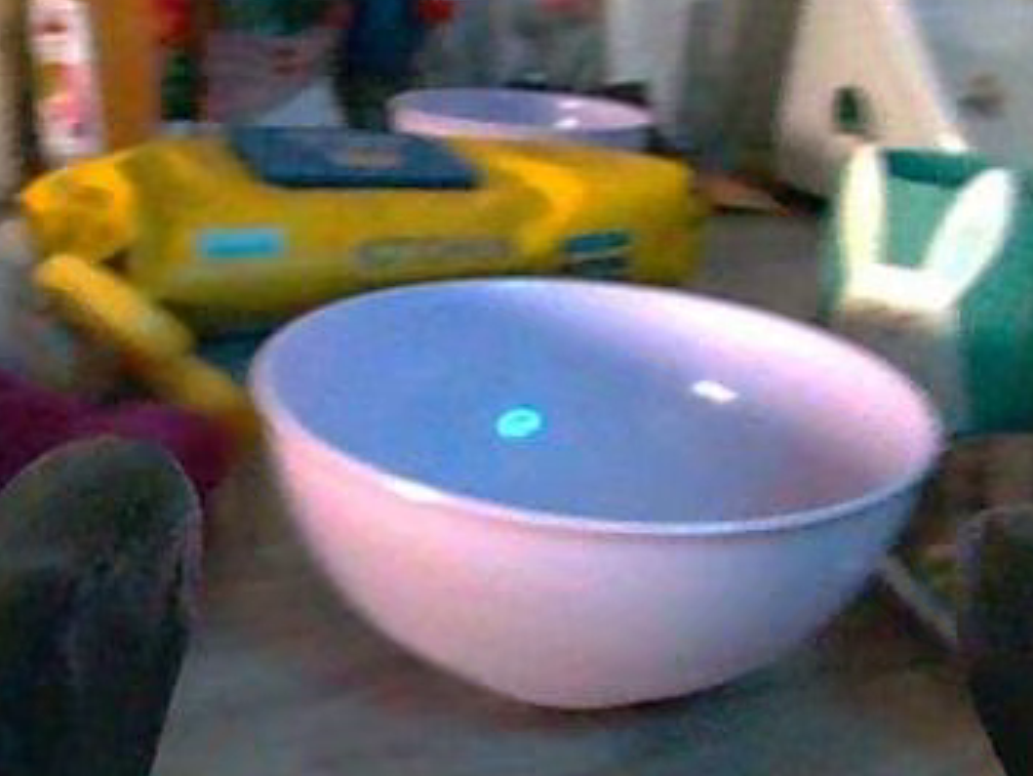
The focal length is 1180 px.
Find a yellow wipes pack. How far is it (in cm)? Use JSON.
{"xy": [232, 247], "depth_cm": 38.7}
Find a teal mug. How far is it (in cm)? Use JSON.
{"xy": [961, 262], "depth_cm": 32.5}
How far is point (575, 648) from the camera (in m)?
0.208
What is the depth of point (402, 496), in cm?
19.7
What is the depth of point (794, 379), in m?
0.288
